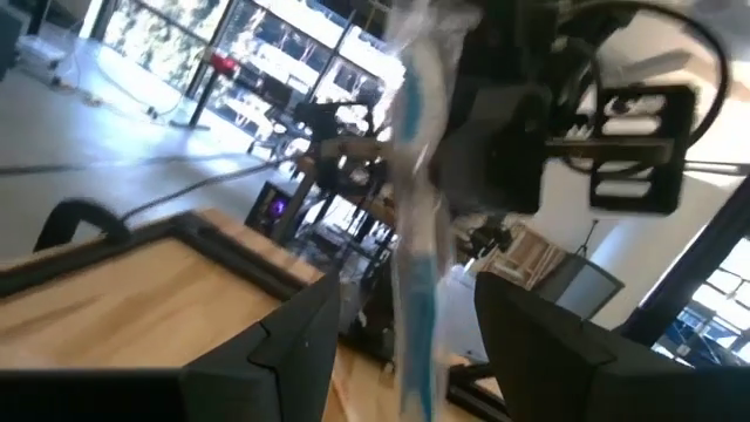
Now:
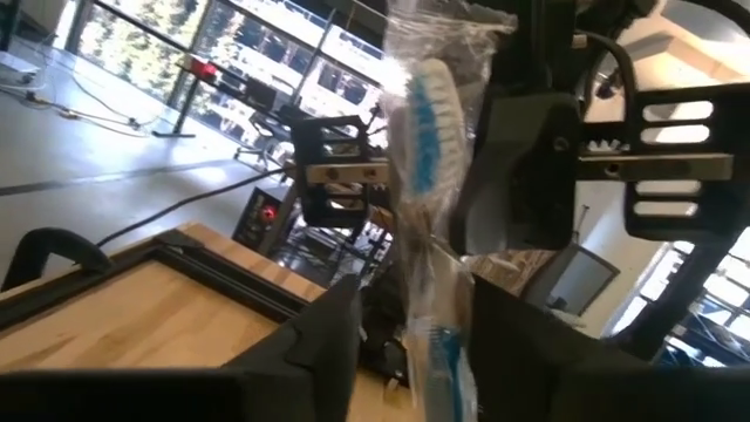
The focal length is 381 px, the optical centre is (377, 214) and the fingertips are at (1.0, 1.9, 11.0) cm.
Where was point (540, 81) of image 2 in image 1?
[521, 76]
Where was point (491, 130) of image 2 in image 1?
[474, 111]
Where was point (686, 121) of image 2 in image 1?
[641, 114]
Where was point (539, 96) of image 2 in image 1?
[517, 86]
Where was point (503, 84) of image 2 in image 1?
[490, 78]
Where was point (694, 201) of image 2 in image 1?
[646, 183]
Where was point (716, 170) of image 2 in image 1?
[659, 155]
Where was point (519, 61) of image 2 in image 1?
[507, 59]
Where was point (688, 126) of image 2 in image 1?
[645, 119]
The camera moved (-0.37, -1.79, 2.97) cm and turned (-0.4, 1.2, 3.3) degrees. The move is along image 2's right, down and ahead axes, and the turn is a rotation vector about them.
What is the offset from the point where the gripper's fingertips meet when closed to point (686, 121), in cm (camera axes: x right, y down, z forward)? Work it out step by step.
Same point in image 1: (641, 114)
Lens distortion: small
With the camera's turn undone = (641, 114) rotated by (0.4, -1.2, -3.3) degrees = (624, 98)
Shift in x = 624 - 686 = -62 px
Pixels from centre = 624 - 377 = 247 px
Depth = (focal length * move right - pixels from centre * move ahead) / shift = (381 * (-0.37) - 247 * 2.97) / (-62) = (-140.97 - 733.59) / (-62) = -874.56 / (-62) = 14.1 cm
Right of the camera ≈ 11.6 cm
Down from the camera ≈ -3.5 cm
Offset = (right, down, depth) - fingertips = (11.6, -3.5, 14.1) - (1.0, 1.9, 11.0) = (10.6, -5.4, 3.1) cm
If I closed now, would that point be between the fingertips? no
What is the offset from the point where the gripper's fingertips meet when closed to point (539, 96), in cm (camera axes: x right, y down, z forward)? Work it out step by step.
Same point in image 1: (517, 86)
Lens distortion: small
With the camera's turn undone = (517, 86) rotated by (0.4, -1.2, -3.3) degrees = (501, 76)
Shift in x = 501 - 539 = -38 px
Pixels from centre = 501 - 377 = 124 px
Depth = (focal length * move right - pixels from centre * move ahead) / shift = (381 * (-0.37) - 124 * 2.97) / (-38) = (-140.97 - 368.28) / (-38) = -509.25 / (-38) = 13.4 cm
Right of the camera = (x - centre x) * depth / focal length = (539 - 377) * 13.4 / 381 = 5.7 cm
Down from the camera = (y - centre y) * depth / focal length = (96 - 214) * 13.4 / 381 = -4.2 cm
Offset = (right, down, depth) - fingertips = (5.7, -4.2, 13.4) - (1.0, 1.9, 11.0) = (4.7, -6.1, 2.4) cm
If I closed now, would that point be between the fingertips? no
